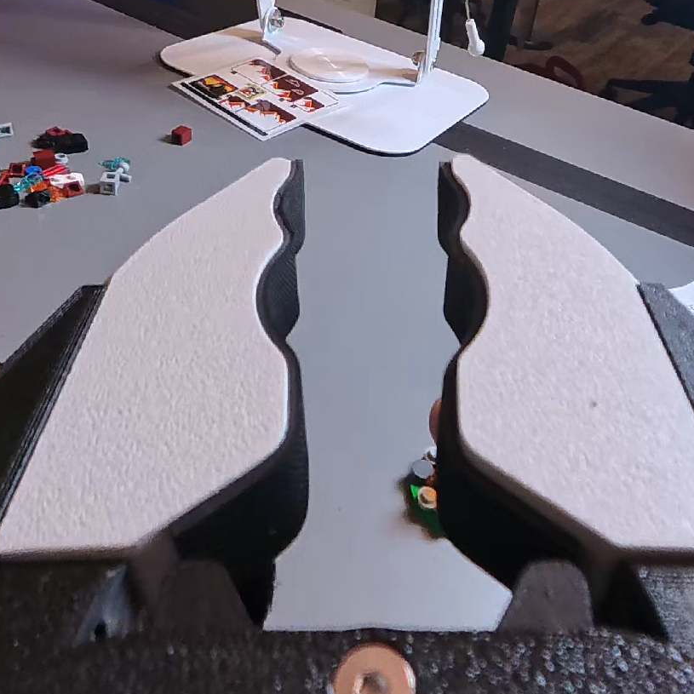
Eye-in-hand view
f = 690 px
How much is the distance from the spot at pixel 364,17 to the spot at pixel 2,302, in millimetres? A rough figure will do. Don't use digits.
Four hundred eighty-three millimetres
Work out how far the white stand at 352,91 is from the camera's viewpoint. I need it in millimetres. A rough figure will do. Don't use digits.
Four hundred eighty-four millimetres
Could you work out the distance between the white stand at 352,91 and the spot at pixel 558,5, in millimetres? A rough figure will do. Don't use digits.
Three thousand five hundred forty-nine millimetres
In this picture, how far from the camera is the spot at pixel 350,597, in millimetres? A rough figure will do. Don't use digits.
Two hundred twenty-eight millimetres
quick check: the spot at pixel 558,5 or the spot at pixel 335,584 closer to cam?
The spot at pixel 335,584
Say the depth of the spot at pixel 285,608. I need it in millimetres. A rough figure will do. Don't use digits.
Two hundred twenty-four millimetres
